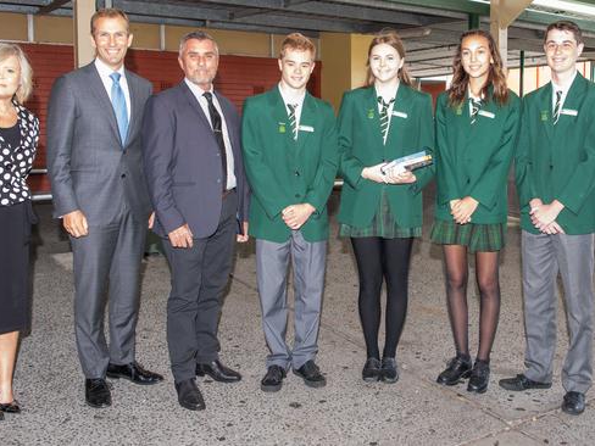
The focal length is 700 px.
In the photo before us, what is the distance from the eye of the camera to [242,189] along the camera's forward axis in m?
3.54

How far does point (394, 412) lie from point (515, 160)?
1336 mm

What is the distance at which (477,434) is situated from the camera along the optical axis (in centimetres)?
303

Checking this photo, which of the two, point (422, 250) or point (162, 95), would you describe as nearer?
point (162, 95)

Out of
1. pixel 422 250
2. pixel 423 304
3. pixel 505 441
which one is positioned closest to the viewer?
pixel 505 441

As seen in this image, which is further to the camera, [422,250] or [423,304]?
[422,250]

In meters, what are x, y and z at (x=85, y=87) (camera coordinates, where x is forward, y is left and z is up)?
(3.22, 0.97, 0.63)

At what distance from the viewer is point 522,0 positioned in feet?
27.2

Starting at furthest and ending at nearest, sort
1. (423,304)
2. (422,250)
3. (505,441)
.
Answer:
(422,250)
(423,304)
(505,441)

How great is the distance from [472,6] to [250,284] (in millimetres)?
6138

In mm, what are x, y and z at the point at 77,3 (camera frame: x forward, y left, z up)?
(6388, 2007, 2008)

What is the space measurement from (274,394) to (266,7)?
316 inches

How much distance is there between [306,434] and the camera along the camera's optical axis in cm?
304

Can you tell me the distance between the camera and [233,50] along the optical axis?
552 inches

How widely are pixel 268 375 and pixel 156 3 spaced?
8.61m

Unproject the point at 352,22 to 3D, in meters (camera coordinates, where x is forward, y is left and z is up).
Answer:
(13.31, -1.06, 3.84)

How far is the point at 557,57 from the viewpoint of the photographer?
3.11m

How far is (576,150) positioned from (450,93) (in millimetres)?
640

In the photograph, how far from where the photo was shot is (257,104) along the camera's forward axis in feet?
10.9

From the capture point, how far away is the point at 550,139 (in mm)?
3160

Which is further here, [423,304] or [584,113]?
[423,304]

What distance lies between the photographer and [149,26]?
42.8 ft

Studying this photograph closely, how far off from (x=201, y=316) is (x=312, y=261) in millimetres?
653
